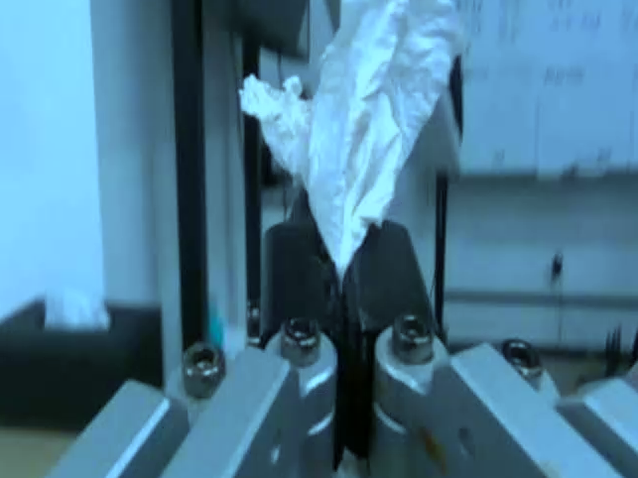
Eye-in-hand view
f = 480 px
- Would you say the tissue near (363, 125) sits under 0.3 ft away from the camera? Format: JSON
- {"value": false}
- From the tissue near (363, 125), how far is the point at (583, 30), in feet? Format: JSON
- {"value_ft": 9.4}
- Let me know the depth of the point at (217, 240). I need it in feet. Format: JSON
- {"value_ft": 3.7}
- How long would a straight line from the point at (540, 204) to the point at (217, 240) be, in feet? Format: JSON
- {"value_ft": 7.5}
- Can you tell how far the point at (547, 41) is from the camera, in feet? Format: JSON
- {"value_ft": 8.4}
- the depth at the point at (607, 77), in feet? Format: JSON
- {"value_ft": 8.5}
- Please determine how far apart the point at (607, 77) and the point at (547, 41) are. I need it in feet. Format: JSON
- {"value_ft": 1.1}
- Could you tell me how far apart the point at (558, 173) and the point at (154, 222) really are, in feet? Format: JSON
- {"value_ft": 7.9}
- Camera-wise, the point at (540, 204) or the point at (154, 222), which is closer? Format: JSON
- {"value": "point at (154, 222)"}
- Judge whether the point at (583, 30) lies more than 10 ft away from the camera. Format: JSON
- {"value": false}
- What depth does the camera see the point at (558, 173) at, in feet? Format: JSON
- {"value_ft": 8.7}
